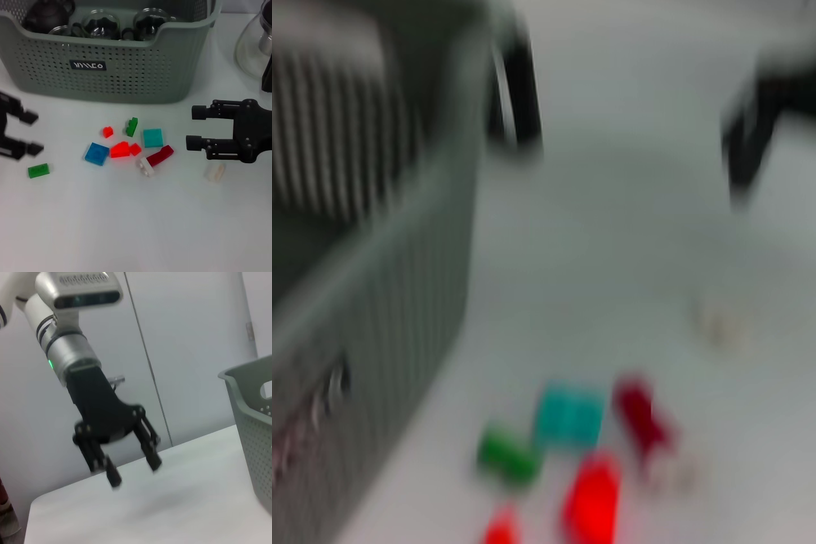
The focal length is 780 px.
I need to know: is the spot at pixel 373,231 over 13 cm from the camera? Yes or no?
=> yes
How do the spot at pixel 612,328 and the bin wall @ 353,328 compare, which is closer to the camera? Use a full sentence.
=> Between the spot at pixel 612,328 and the bin wall @ 353,328, the one more in the foreground is the bin wall @ 353,328.
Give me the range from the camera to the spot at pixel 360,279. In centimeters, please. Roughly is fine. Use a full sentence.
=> The spot at pixel 360,279 lies at roughly 27 cm from the camera.
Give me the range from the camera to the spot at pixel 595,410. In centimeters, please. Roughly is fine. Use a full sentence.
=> As far as I can tell, the spot at pixel 595,410 is 38 cm from the camera.
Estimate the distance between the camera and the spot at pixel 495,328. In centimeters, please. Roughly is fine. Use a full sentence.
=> The picture puts the spot at pixel 495,328 at a depth of 42 cm.
